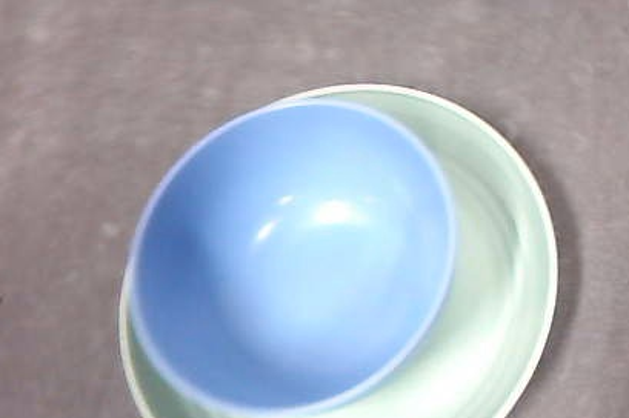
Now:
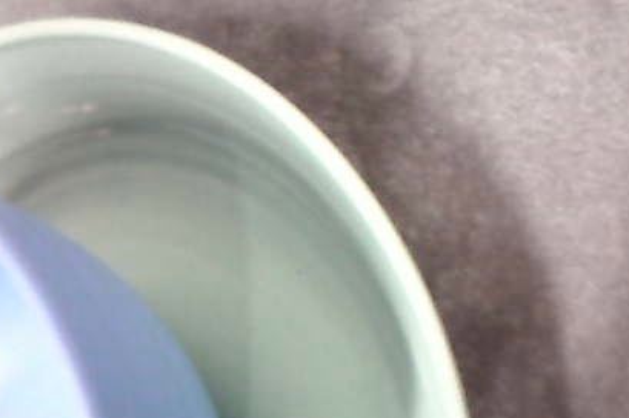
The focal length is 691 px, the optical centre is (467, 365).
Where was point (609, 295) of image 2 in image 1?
[597, 227]
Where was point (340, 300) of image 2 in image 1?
[480, 220]
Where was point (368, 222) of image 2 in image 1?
[513, 176]
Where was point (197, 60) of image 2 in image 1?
[449, 110]
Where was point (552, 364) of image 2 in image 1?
[572, 253]
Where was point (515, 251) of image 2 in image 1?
[558, 209]
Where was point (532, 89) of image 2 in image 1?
[568, 149]
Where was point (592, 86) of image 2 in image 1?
[593, 151]
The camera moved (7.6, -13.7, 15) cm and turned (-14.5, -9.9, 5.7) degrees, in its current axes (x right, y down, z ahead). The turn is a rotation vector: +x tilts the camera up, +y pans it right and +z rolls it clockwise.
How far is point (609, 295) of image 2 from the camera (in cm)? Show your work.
In image 1: (597, 227)
Lens distortion: small
Without the rotation = (597, 227) rotated by (14.5, 9.9, -5.7) degrees = (719, -3)
Shift in y = -3 - 295 = -298 px
Pixels from centre = -3 - 365 = -368 px
Depth = (focal length · move down - pixels from centre · move ahead) / shift = (691 · (-13.7) - (-368) · 15) / (-298) = (-9466.7 - (-5520)) / (-298) = -3946.7 / (-298) = 13.2 cm
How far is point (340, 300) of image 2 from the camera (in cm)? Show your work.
In image 1: (480, 220)
Lens distortion: small
Without the rotation = (480, 220) rotated by (14.5, 9.9, -5.7) degrees = (583, 11)
Shift in y = 11 - 300 = -289 px
Pixels from centre = 11 - 365 = -354 px
Depth = (focal length · move down - pixels from centre · move ahead) / shift = (691 · (-13.7) - (-354) · 15) / (-289) = (-9466.7 - (-5310)) / (-289) = -4156.7 / (-289) = 14.4 cm
